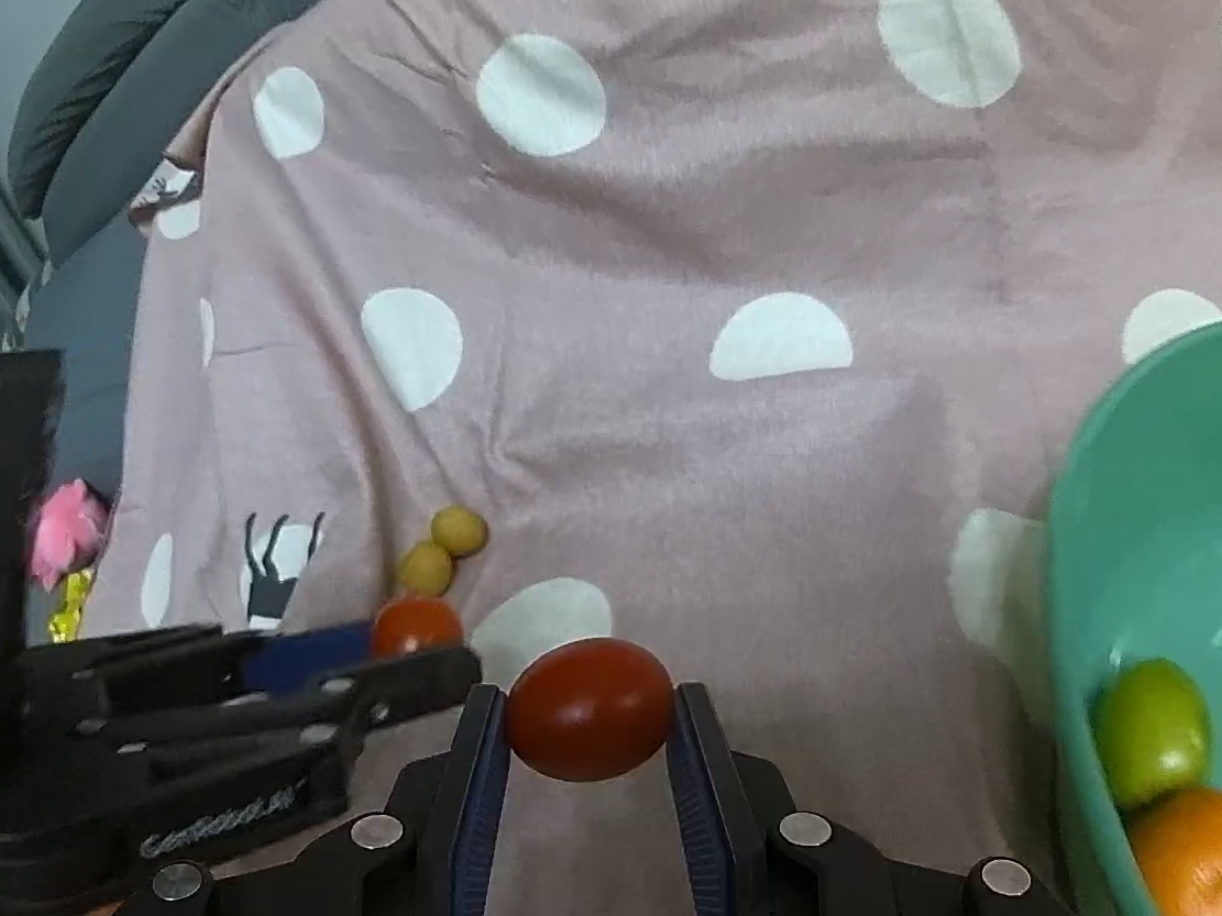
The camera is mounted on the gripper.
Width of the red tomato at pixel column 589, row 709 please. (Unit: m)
~0.029 m.
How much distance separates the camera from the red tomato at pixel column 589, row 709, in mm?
~112 mm.
